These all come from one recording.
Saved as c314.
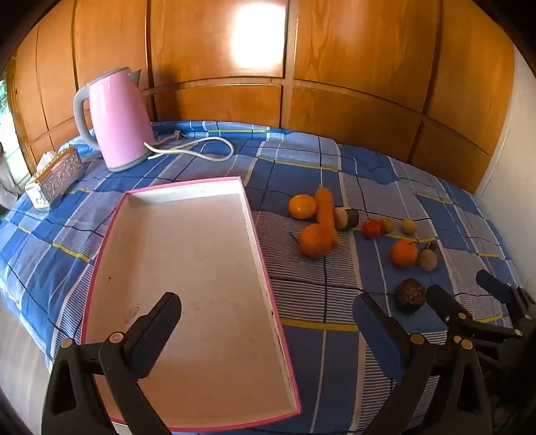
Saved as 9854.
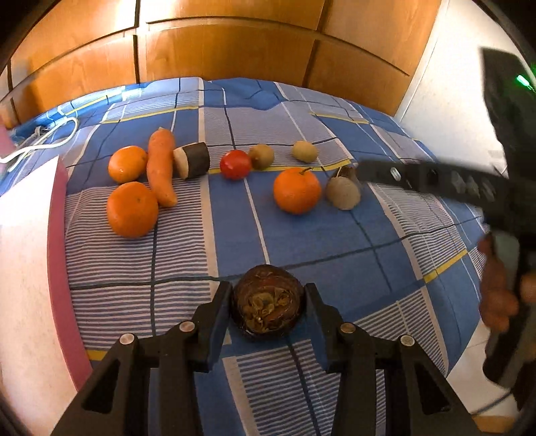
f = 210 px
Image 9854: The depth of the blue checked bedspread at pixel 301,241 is 15.7 centimetres.
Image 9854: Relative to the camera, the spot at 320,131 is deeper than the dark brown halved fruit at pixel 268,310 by 15.8 centimetres.
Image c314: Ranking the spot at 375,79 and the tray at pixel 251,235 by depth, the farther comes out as the spot at 375,79.
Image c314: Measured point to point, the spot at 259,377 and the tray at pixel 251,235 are 15.0 centimetres apart.
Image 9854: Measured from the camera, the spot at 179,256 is 13.1 centimetres away.
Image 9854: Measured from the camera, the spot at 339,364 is 6.1 centimetres away.
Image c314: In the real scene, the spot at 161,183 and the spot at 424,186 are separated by 59.3 centimetres, point to point.
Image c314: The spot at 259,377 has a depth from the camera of 14.5 centimetres.
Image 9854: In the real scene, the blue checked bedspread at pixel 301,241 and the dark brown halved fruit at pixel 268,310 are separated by 7.3 centimetres, point to point.
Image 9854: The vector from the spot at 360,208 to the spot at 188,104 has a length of 28.6 centimetres.
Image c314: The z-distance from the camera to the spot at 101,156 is 46.0 centimetres.
